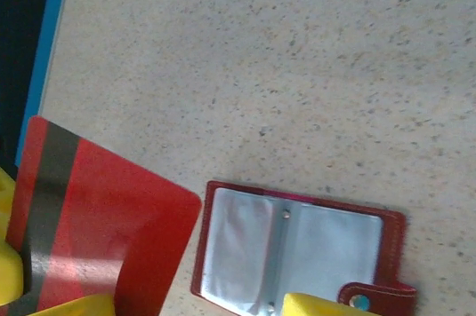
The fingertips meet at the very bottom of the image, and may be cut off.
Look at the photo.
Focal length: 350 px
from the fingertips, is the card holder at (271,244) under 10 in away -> Yes.
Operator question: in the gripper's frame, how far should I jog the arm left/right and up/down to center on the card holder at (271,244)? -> Right: 2.2 in, down: 3.3 in.
